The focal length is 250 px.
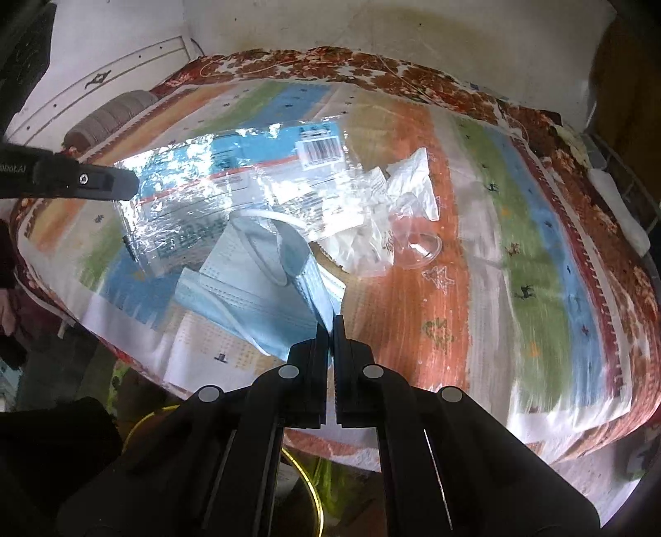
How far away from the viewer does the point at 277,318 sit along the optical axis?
13.0 cm

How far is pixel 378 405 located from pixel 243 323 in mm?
87

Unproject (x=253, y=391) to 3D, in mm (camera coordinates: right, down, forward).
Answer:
(-22, 39, 67)

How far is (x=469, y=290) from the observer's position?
262 millimetres

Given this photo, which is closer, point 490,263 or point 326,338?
point 326,338

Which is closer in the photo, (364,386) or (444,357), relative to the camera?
(364,386)

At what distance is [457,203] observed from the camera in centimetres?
35.4

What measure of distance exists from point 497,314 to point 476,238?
4.68 inches

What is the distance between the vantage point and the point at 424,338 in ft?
0.720

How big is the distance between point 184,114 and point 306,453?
798 mm

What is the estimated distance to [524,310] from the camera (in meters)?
0.245

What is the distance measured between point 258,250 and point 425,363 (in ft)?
0.570

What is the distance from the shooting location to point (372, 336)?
221mm

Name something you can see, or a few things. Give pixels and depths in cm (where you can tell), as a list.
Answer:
- clear plastic lid (421, 247)
- pale blue face mask (264, 289): 13.3 cm
- yellow-rimmed bin (305, 474): 18.5 cm

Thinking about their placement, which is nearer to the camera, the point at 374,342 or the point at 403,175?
the point at 374,342

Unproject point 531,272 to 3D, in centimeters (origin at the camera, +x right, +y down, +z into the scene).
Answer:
(29.9, 1.6, 28.4)

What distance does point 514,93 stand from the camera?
27.54 inches

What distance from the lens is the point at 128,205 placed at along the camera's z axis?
121 millimetres
